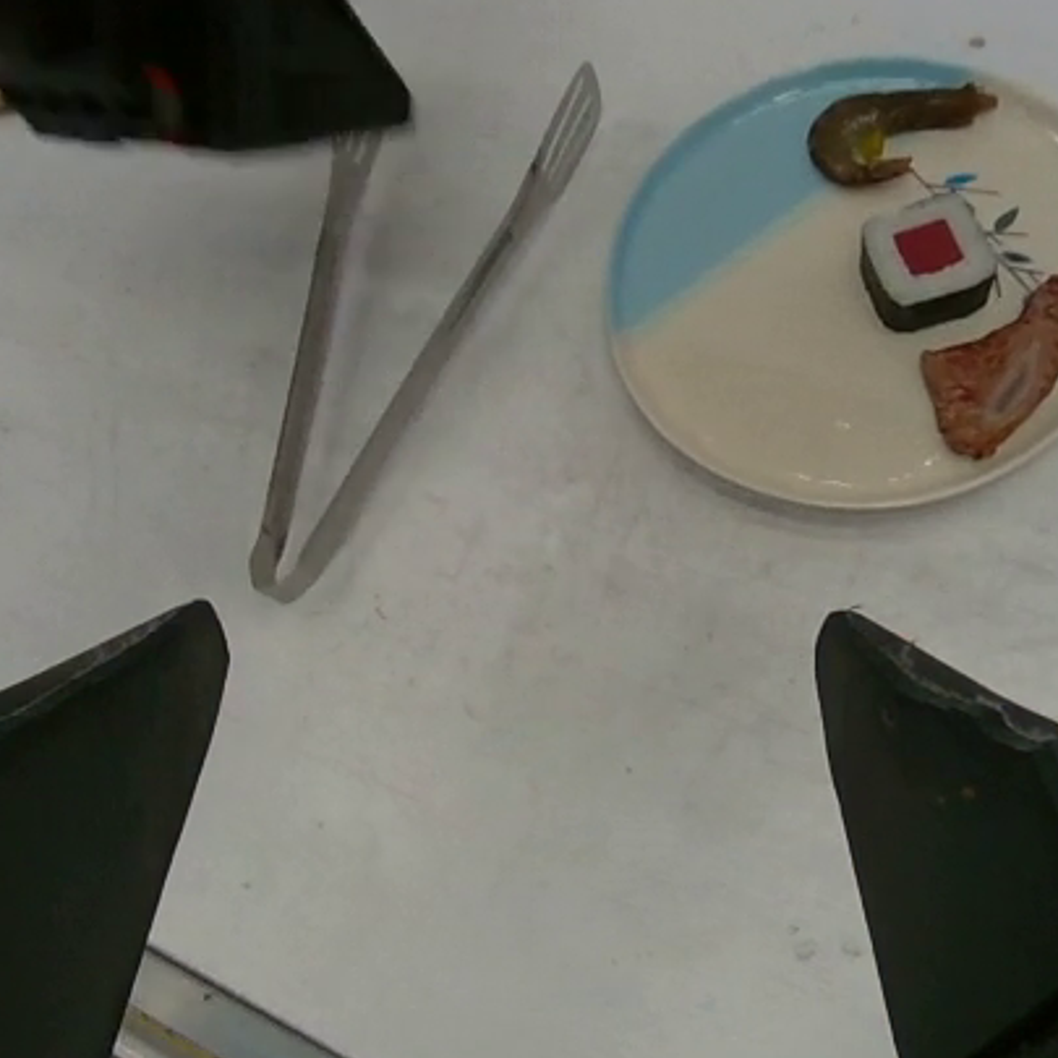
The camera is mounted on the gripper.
- In terms of actual size, which is smaller: the blue-and-cream plate @ x=753, y=348 or the sushi roll?
- The sushi roll.
- hey, in this photo is the sushi roll on the left or right side of the blue-and-cream plate @ x=753, y=348?
- Right.
- hey, quick one: which side does the shrimp need to scoot toward to be centred horizontally in the picture?
- Left.
- To drag the blue-and-cream plate @ x=753, y=348 across to the shrimp, does it go up or down in the image?
- Up.
